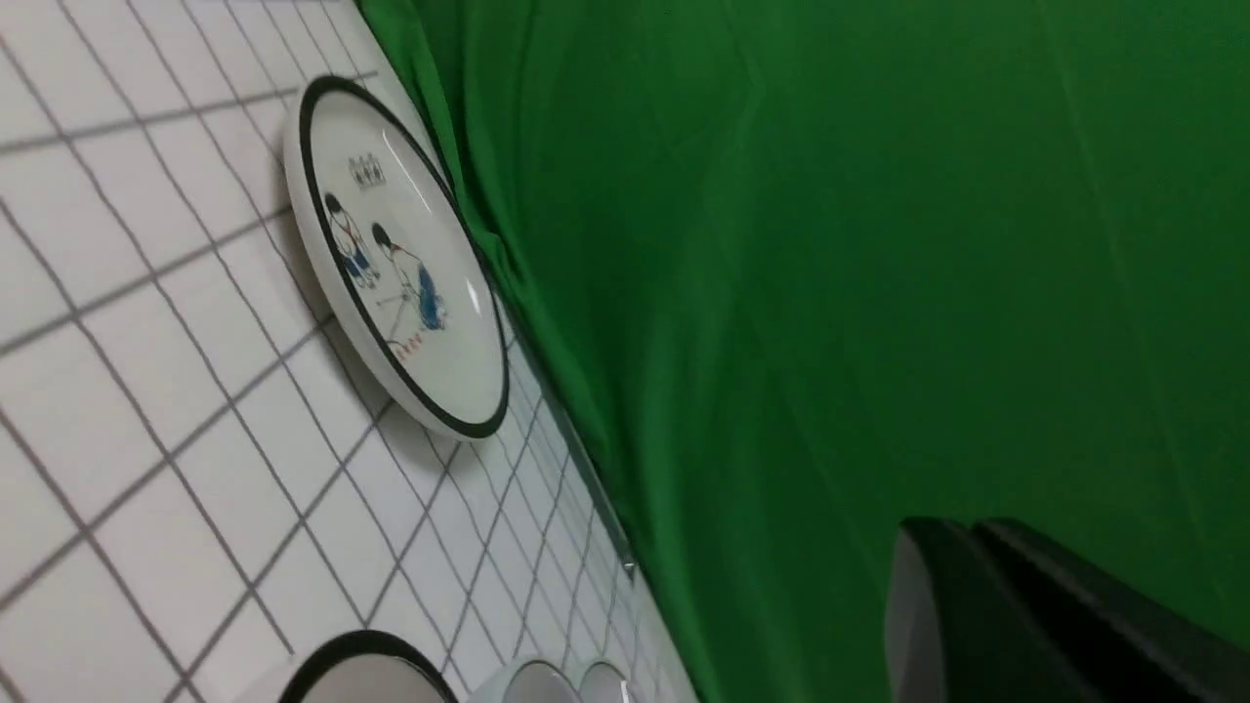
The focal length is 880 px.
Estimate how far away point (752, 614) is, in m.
0.772
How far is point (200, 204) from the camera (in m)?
0.317
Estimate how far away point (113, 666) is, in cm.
21.1
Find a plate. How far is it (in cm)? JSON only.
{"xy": [393, 255], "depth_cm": 44.8}
